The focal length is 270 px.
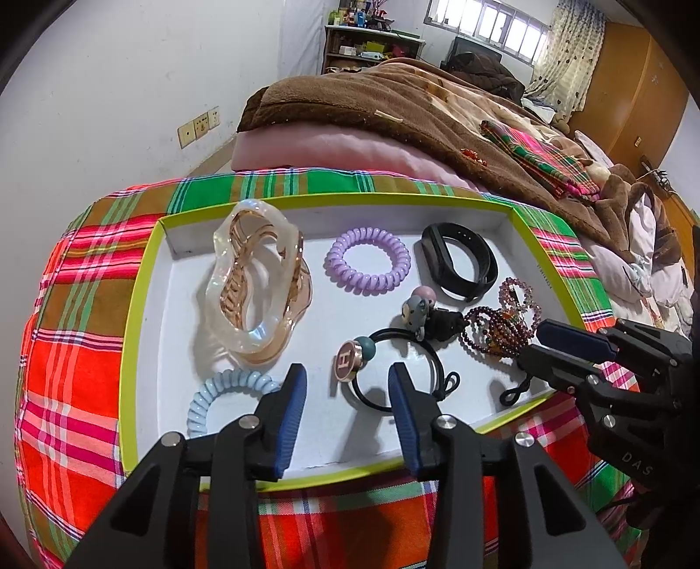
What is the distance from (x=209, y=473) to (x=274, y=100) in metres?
0.429

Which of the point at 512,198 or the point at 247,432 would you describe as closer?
the point at 247,432

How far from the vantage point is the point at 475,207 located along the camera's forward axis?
0.628 ft

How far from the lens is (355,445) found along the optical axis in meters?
0.117

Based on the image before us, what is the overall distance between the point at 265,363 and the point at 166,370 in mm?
59

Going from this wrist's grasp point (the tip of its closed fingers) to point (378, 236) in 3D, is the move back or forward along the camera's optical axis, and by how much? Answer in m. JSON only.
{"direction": "forward", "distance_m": 0.053}

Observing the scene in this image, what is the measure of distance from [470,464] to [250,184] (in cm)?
23.5

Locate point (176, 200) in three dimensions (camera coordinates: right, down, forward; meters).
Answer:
(-0.147, -0.087, 0.187)

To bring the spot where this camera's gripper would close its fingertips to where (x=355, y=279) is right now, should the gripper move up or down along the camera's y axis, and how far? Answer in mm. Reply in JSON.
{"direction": "up", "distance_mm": 48}

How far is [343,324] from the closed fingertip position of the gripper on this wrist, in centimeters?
3.0

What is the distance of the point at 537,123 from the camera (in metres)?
0.984

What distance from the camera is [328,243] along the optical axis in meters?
0.181

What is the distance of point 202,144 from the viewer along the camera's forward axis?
0.863 m

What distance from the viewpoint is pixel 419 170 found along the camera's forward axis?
0.322 metres

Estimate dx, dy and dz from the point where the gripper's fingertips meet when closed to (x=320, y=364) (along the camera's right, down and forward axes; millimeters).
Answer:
(-13, -2, 6)

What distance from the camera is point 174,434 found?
0.064 metres

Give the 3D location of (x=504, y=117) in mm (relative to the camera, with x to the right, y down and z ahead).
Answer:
(576, -673, 681)

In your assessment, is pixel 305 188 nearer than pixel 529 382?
No

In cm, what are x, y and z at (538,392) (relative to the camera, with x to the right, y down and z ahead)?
(13.0, 6.1, 14.1)

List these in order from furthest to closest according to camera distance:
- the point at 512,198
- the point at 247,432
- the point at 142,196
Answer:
1. the point at 512,198
2. the point at 142,196
3. the point at 247,432

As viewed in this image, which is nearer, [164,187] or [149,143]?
[164,187]

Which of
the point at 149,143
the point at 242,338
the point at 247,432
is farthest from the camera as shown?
the point at 149,143

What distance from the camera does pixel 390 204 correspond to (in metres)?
0.177

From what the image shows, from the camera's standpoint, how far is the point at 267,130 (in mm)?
317

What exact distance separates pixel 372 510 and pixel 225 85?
134.8cm

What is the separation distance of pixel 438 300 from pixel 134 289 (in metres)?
0.180

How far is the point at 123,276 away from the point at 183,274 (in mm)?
53
